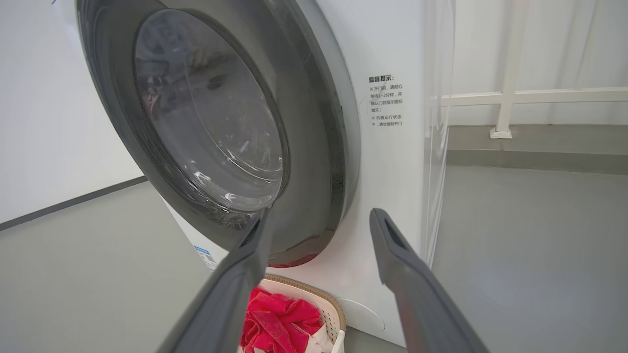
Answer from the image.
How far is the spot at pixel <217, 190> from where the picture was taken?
48.0 centimetres
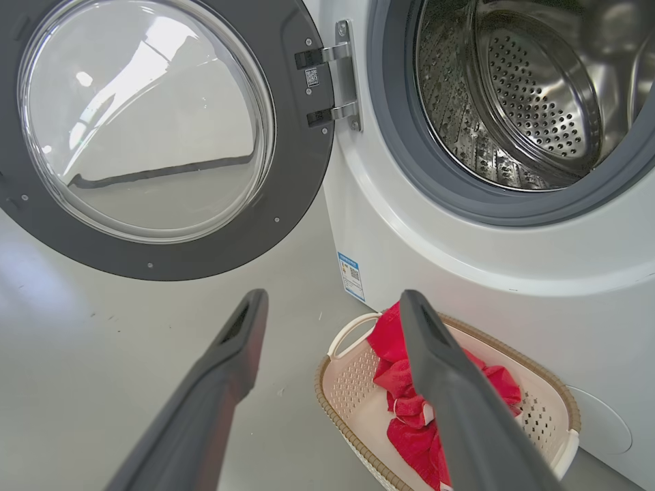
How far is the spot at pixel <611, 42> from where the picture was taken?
53.8 centimetres
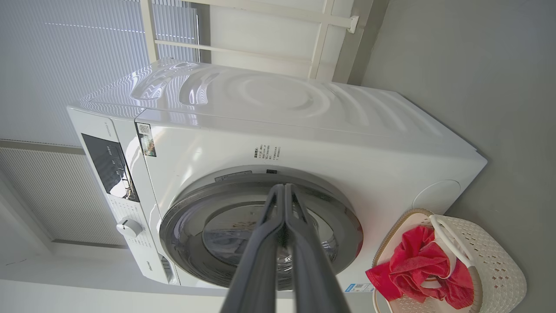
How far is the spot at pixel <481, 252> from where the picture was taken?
35.8 centimetres
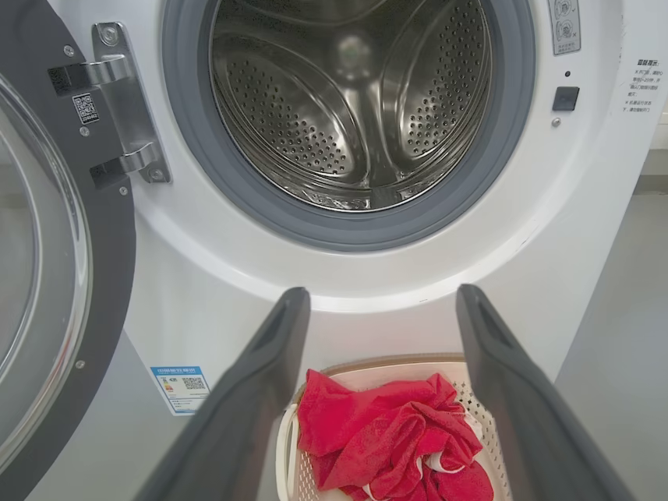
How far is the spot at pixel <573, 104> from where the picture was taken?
35.0 centimetres
